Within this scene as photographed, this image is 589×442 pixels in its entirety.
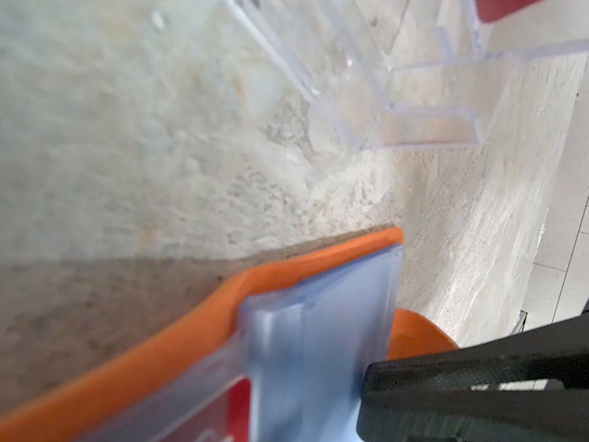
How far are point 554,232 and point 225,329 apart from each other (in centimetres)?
63.5

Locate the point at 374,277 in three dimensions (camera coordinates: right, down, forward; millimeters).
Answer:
(24, 16, 111)

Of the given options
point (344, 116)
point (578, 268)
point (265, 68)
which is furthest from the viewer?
point (578, 268)

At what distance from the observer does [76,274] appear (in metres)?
0.056

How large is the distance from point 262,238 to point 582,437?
0.272 feet

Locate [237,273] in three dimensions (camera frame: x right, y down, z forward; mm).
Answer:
(-10, 10, 77)

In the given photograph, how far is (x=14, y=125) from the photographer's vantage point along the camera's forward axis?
49 millimetres

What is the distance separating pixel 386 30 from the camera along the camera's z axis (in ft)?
0.326

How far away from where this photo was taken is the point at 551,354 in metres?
0.099

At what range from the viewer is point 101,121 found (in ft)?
0.181

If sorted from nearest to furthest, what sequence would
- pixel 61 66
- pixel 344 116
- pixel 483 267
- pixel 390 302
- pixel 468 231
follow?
pixel 61 66 → pixel 344 116 → pixel 390 302 → pixel 468 231 → pixel 483 267

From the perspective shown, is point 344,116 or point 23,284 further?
point 344,116

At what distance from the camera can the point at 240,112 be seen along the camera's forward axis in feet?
0.232

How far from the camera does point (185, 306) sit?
70mm

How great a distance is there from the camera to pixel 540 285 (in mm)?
574

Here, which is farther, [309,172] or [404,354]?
[404,354]

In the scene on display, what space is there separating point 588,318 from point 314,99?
0.351ft

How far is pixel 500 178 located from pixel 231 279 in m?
0.217

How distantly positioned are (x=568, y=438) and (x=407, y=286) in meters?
0.078

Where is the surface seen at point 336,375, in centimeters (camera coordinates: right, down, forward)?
(1.2, 4.0, 10.2)

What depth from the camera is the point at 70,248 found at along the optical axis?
0.180ft

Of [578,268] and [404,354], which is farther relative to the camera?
[578,268]
